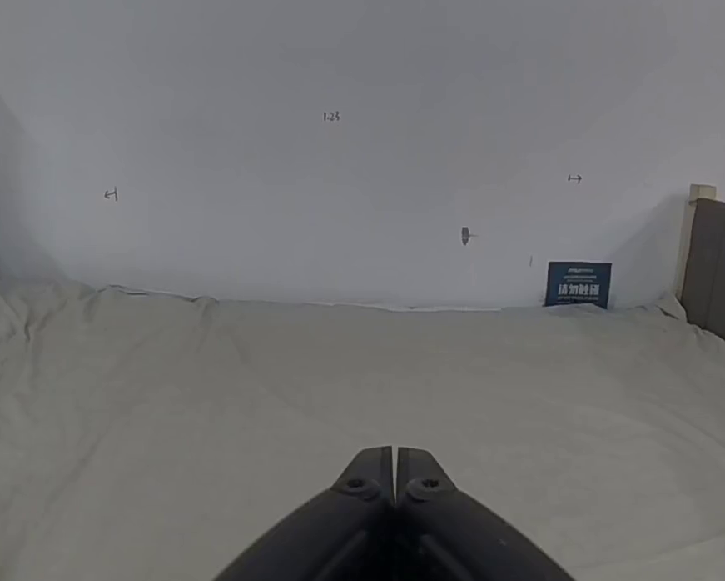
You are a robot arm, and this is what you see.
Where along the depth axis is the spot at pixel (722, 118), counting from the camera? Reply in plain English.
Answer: The spot at pixel (722, 118) has a depth from the camera of 97.3 centimetres.
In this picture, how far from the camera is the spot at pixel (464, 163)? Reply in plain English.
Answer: The spot at pixel (464, 163) sits 109.6 centimetres from the camera.
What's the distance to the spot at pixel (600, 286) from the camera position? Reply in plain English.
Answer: Measured from the camera, the spot at pixel (600, 286) is 114.4 centimetres away.
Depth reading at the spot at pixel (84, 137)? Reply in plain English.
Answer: The spot at pixel (84, 137) appears at a camera distance of 117.2 centimetres.
